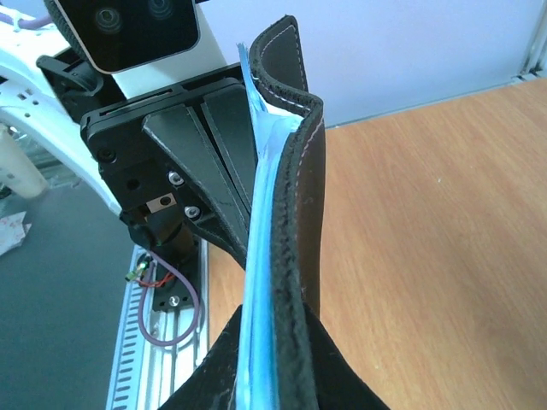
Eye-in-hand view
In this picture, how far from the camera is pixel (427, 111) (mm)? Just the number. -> 664
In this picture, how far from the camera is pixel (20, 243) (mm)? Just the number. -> 635
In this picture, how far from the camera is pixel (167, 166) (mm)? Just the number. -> 142
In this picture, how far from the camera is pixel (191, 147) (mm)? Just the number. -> 129
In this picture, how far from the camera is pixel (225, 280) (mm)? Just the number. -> 502
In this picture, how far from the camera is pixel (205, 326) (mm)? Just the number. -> 458
